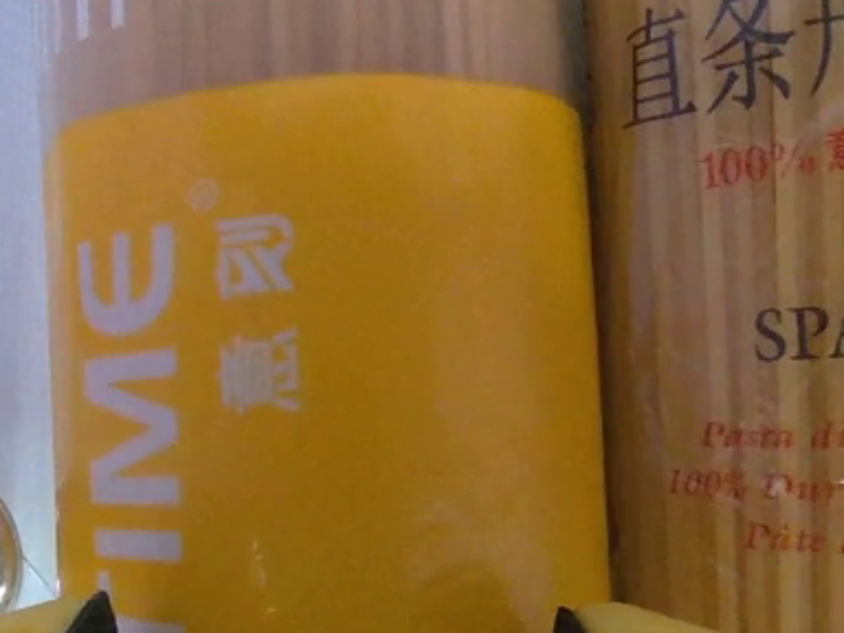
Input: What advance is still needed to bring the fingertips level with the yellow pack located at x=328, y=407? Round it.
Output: The forward offset of the yellow pack located at x=328, y=407 from the gripper's fingertips along the approach axis is 1 centimetre.
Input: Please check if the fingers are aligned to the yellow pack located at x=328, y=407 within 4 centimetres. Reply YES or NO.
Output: YES
